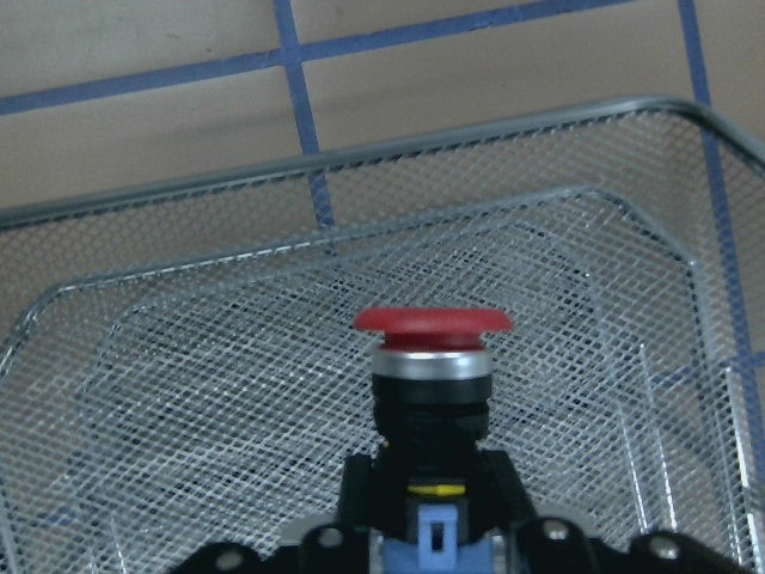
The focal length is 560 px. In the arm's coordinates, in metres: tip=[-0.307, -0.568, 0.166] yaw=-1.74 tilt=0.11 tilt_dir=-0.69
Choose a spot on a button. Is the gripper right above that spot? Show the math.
Button: pixel (433, 360)
Spot straight below the gripper: (425, 487)
Error right in the picture ≈ 0.000 m
Error up in the picture ≈ 0.040 m
Picture right, in the arm's axes = (cos(yaw), sin(yaw)) = (cos(-1.74), sin(-1.74)) = (-0.168, -0.986)
Picture up, in the arm's axes = (-sin(yaw), cos(yaw)) = (0.986, -0.168)
Move = error right × picture right + error up × picture up = 0.000 × (-0.168, -0.986) + 0.040 × (0.986, -0.168) = (0.039, -0.007) m
New position = tip + move = (-0.307, -0.568) + (0.039, -0.007) = (-0.268, -0.575) m
Distance to move = √(0.039² + (-0.007)²) = 0.040 m
Lined up (within 0.02 m)? 0.040 ≥ 0.02, so no
